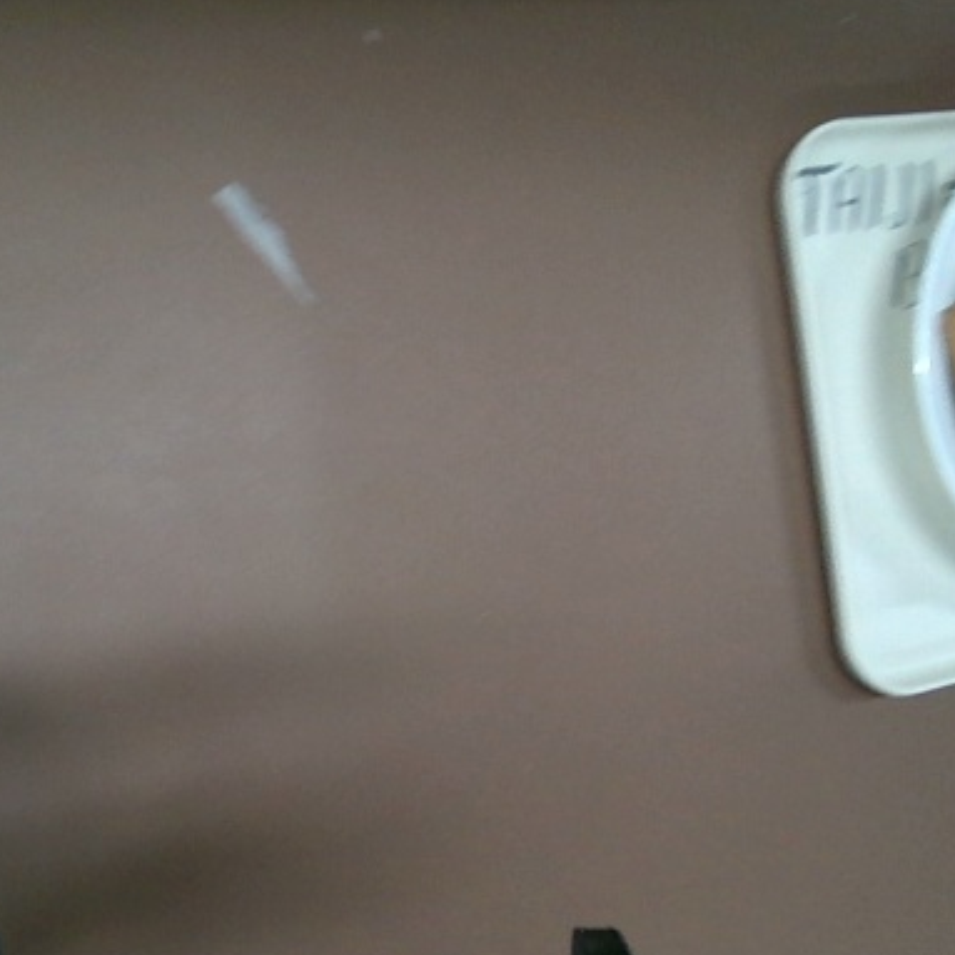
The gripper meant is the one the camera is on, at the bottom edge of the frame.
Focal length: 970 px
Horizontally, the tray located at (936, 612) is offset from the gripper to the right.
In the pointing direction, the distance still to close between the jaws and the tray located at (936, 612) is 30 cm.
